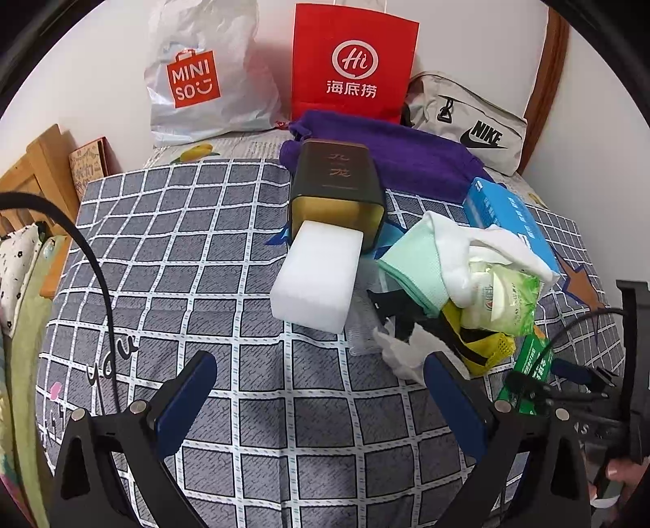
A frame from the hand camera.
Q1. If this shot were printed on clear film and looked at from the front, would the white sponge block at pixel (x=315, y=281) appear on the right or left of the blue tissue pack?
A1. left

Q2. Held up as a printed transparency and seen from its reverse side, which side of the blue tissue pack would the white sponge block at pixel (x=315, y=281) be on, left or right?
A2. right

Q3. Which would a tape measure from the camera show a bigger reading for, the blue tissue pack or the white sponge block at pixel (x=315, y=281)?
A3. the blue tissue pack

